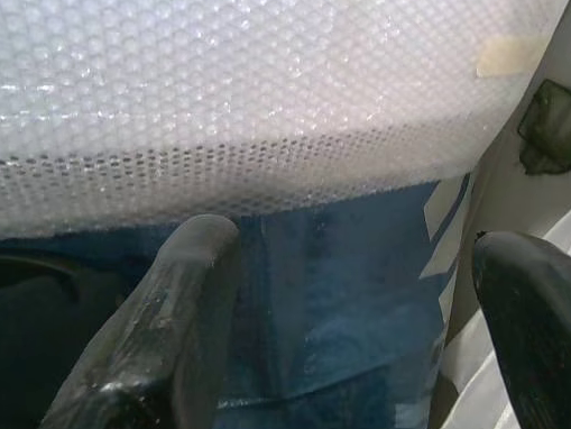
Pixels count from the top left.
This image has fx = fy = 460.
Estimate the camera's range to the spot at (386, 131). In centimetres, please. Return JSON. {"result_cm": 36.5}
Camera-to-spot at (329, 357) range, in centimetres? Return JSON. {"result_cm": 48.8}
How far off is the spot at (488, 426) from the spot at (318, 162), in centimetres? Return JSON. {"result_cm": 40.5}
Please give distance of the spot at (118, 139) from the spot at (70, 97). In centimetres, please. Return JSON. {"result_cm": 3.7}
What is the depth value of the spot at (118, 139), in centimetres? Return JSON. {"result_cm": 28.1}
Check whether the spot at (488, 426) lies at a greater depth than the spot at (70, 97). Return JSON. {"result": true}
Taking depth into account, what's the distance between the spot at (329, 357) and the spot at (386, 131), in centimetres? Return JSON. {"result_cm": 25.6}
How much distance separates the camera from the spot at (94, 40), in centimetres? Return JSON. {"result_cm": 24.1}
